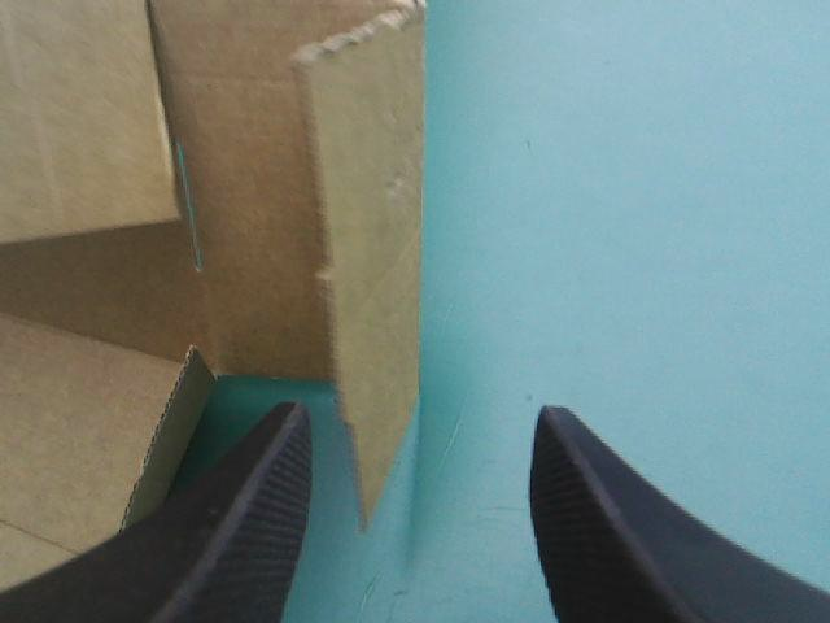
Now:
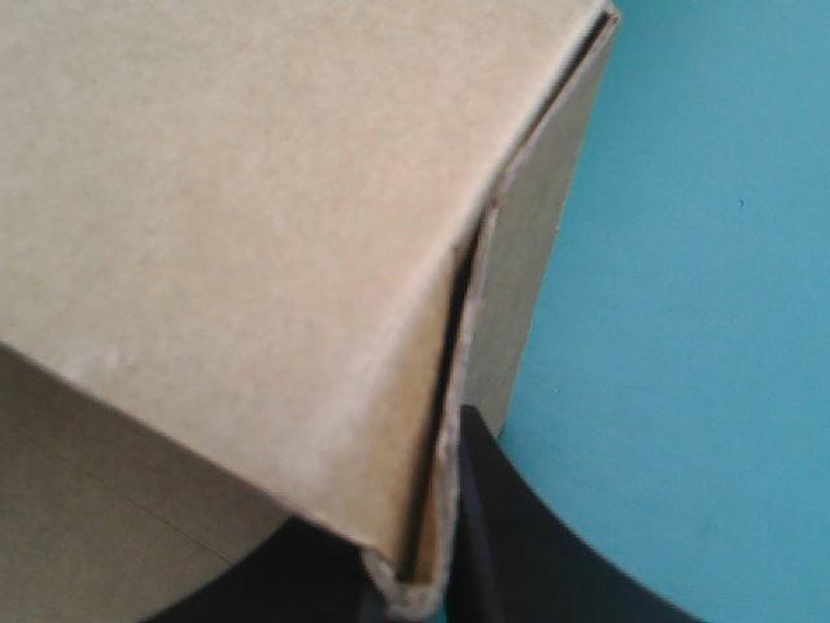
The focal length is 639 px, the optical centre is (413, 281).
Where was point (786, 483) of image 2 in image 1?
[612, 301]
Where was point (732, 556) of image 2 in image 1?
[596, 358]
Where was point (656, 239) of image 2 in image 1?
[475, 187]
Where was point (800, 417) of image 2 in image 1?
[605, 259]
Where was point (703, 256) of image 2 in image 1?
[509, 187]
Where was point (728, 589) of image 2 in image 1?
[602, 379]
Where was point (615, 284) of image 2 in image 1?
[458, 225]
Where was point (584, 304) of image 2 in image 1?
[442, 245]
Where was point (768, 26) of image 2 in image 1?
[496, 36]
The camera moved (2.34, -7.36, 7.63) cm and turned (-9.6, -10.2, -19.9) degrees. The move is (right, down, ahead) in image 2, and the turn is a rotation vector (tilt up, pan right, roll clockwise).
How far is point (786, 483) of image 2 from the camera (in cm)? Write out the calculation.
In image 1: (612, 301)
Lens distortion: small
With the camera's turn undone = (612, 301) rotated by (9.6, 10.2, 19.9) degrees = (742, 285)
Disparity in y = 285 - 483 = -198 px
Pixels from centre = 285 - 281 = 4 px
Depth = (focal length × move down - pixels from centre × move ahead) / disparity = (639 × (-7.36) - 4 × 7.63) / (-198) = (-4703.04 - 30.52) / (-198) = -4733.56 / (-198) = 23.9 cm
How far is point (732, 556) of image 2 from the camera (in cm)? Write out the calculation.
In image 1: (596, 358)
Lens distortion: small
With the camera's turn undone = (596, 358) rotated by (9.6, 10.2, 19.9) degrees = (700, 335)
Disparity in y = 335 - 556 = -221 px
Pixels from centre = 335 - 281 = 54 px
Depth = (focal length × move down - pixels from centre × move ahead) / disparity = (639 × (-7.36) - 54 × 7.63) / (-221) = (-4703.04 - 412.02) / (-221) = -5115.06 / (-221) = 23.1 cm
